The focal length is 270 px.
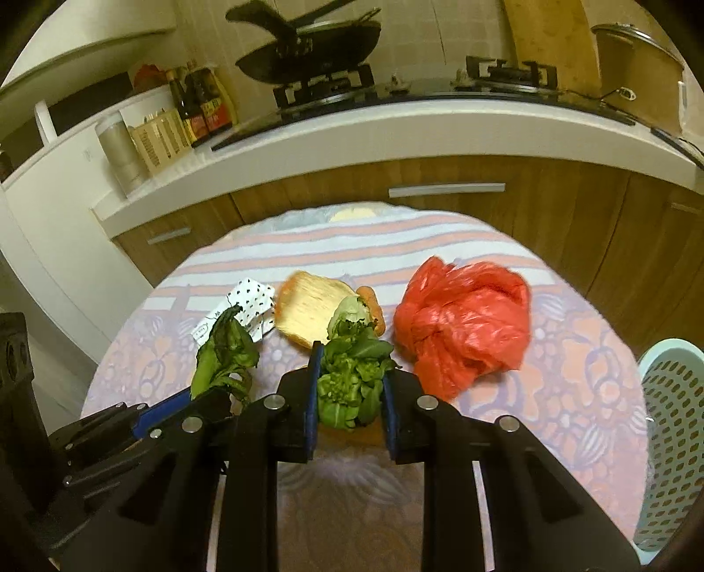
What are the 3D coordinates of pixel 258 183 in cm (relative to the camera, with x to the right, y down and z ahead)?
(-12.1, -13.4, 32.0)

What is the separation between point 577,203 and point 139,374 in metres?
0.580

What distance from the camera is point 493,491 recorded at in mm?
52

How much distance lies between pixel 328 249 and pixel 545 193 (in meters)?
0.284

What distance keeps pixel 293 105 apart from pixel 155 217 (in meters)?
0.352

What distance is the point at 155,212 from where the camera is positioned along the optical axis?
374mm

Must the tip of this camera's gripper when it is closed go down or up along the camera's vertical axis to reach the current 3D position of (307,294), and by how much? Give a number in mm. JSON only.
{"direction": "up", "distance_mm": 32}

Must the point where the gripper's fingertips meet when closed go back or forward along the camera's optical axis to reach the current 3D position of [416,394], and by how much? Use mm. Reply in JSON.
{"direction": "back", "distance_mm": 45}

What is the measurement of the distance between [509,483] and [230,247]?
34.6 cm

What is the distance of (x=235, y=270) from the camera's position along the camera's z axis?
0.933 feet

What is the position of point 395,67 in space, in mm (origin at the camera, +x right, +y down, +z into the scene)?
(130, -639, 594)

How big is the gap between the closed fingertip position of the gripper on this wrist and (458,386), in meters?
0.060

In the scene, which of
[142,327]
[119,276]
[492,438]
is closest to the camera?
[492,438]

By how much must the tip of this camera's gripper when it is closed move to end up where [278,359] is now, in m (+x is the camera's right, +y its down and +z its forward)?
(-0.057, 0.020, 0.070)

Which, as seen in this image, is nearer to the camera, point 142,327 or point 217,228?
point 142,327

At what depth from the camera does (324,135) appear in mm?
263

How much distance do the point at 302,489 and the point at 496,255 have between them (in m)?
0.232

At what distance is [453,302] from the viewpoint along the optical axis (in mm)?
146

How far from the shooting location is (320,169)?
0.296 meters

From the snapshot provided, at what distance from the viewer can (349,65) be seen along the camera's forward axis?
408 millimetres

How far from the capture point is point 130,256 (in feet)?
1.616

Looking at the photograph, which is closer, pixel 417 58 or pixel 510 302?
pixel 510 302

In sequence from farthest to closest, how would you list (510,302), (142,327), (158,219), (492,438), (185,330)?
(158,219), (142,327), (185,330), (510,302), (492,438)

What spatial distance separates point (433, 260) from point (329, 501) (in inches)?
6.65

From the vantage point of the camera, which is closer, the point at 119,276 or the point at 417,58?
the point at 119,276

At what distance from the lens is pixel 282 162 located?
0.294 metres

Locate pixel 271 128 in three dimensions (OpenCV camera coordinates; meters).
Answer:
(-0.117, -0.233, 0.339)
